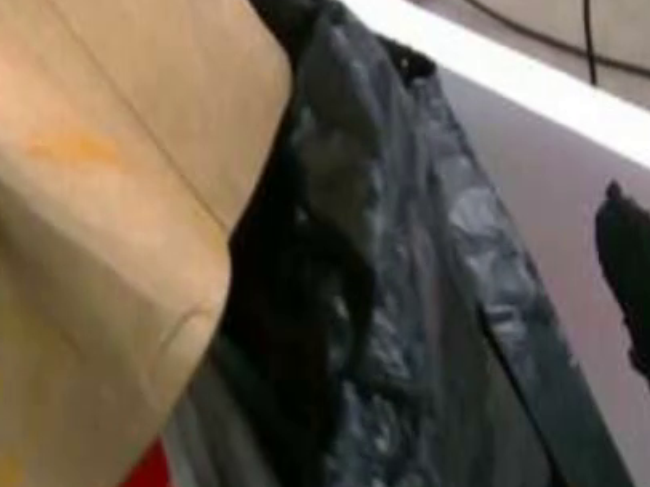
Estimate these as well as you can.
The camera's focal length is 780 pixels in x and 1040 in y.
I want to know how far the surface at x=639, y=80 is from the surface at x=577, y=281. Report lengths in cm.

82.2 centimeters

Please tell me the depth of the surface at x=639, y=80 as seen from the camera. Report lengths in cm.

113.3 centimeters

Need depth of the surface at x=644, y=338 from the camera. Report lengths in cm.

12.3 centimeters

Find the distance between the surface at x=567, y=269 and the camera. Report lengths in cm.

39.4 centimeters

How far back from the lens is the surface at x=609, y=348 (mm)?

403 millimeters

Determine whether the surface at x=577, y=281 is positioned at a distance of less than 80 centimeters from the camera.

yes

